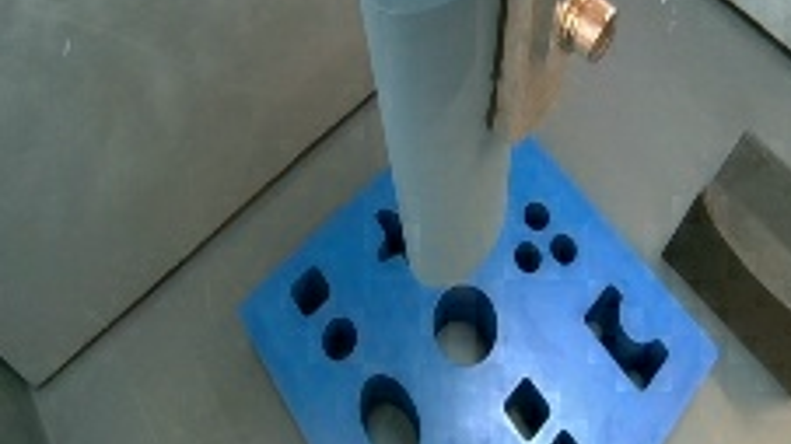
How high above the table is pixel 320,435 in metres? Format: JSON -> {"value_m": 0.050}
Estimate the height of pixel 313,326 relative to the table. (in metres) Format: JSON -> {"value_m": 0.049}
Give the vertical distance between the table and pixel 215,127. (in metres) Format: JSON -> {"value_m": 0.050}
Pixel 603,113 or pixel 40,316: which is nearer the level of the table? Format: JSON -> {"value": "pixel 603,113"}
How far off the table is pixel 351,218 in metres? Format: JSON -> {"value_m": 0.049}
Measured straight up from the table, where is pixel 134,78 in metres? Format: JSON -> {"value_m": 0.094}
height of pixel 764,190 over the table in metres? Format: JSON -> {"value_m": 0.021}
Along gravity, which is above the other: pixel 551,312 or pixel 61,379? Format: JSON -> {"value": "pixel 551,312"}
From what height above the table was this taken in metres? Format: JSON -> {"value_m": 0.393}
